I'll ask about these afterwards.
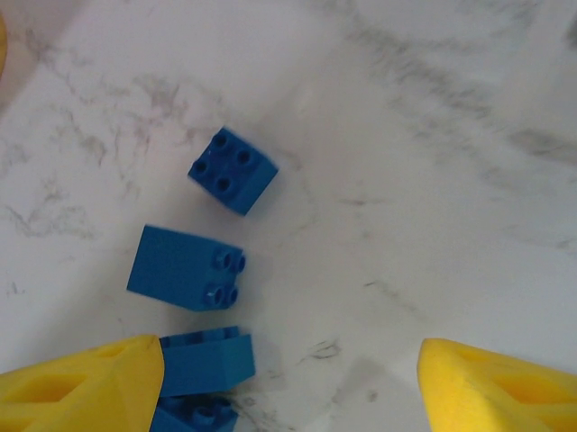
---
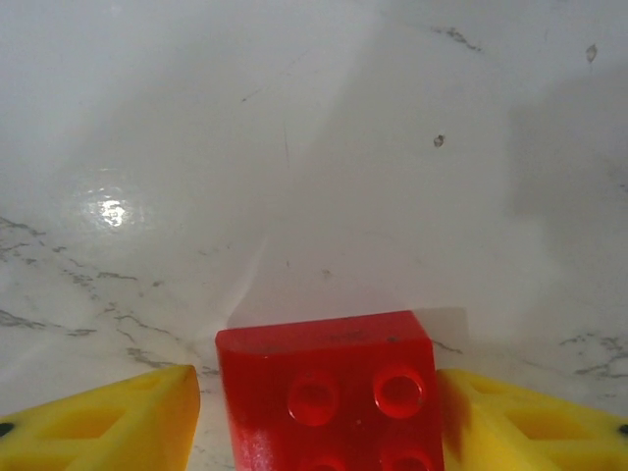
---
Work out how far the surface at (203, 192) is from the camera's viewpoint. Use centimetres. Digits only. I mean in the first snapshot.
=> 19.7
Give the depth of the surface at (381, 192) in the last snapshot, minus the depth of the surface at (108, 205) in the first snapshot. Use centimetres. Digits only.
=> -12.4
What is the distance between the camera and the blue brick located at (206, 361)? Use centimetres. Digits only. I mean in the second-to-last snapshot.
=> 14.4
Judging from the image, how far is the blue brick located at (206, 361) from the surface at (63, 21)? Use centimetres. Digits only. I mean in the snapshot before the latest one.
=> 27.2
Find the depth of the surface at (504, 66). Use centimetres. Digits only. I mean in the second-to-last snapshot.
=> 16.6
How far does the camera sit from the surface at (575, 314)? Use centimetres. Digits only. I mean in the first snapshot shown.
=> 13.9
